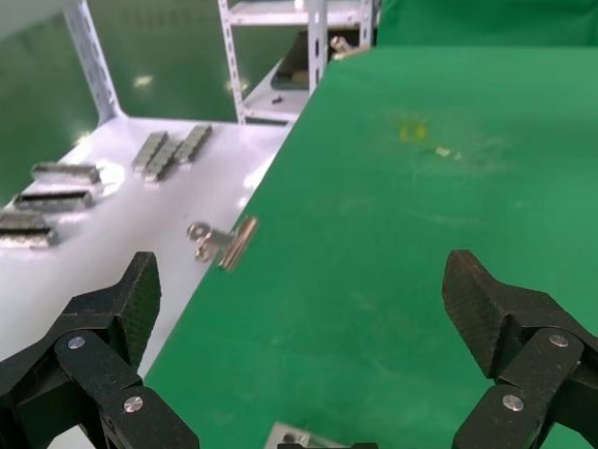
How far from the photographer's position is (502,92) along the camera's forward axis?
62.1cm

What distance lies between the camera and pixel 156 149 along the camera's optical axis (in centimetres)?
72.5

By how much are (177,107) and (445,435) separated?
215.8 centimetres

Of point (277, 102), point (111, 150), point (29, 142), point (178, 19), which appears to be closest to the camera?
point (111, 150)

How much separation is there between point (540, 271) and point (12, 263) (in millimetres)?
590

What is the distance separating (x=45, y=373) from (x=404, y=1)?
120.4 cm

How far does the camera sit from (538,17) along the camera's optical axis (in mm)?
1069

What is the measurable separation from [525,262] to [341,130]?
0.900ft

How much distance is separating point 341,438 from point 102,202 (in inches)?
19.64

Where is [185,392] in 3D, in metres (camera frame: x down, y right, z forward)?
(0.126, -0.085, 0.328)

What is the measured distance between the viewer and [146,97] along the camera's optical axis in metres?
2.31

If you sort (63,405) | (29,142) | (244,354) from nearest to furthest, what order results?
(63,405) → (244,354) → (29,142)

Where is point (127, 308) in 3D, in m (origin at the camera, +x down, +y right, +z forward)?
(0.023, -0.048, 0.121)

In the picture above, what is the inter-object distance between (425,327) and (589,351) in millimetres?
261

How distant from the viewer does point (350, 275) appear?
0.41m

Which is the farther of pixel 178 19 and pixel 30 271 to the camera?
pixel 178 19

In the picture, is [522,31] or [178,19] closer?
[522,31]

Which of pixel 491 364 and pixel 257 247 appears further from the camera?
pixel 257 247

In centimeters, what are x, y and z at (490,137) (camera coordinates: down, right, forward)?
(-10.3, 22.4, 54.8)

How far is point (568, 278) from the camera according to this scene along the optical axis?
389mm

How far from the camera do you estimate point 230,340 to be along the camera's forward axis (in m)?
0.36

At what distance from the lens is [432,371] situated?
1.093 feet

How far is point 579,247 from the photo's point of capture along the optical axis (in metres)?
0.41
